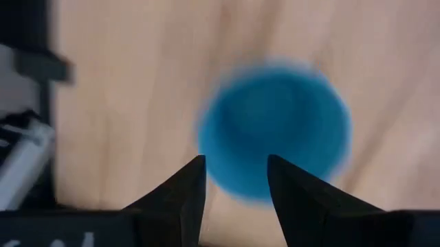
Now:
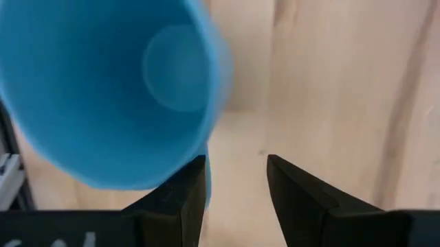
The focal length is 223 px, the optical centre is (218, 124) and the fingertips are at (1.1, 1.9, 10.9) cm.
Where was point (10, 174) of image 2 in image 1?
[46, 146]
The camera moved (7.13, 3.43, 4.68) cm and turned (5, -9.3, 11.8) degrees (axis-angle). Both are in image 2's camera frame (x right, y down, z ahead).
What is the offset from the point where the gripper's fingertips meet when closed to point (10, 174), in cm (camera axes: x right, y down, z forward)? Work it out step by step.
Same point in image 1: (46, 146)
Lens distortion: small
Corrected for the turn = (46, 146) rotated by (-5, 9.3, -11.8) degrees = (104, 191)
Parallax in x = 104 - 10 = 94 px
Pixels from centre = 104 - 218 = -114 px
Depth = (focal length * move right - pixels from centre * move ahead) / parallax = (223 * 7.13 - (-114) * 4.68) / 94 = (1589.99 - (-533.52)) / 94 = 2123.51 / 94 = 22.6 cm
Right of the camera ≈ -21.3 cm
Down from the camera ≈ 5.1 cm
From the fingertips = (right, down, depth) - fingertips = (-21.3, 5.1, 22.6) - (1.1, 1.9, 10.9) = (-22.4, 3.2, 11.7) cm
Would the fingertips close on that exact spot? no
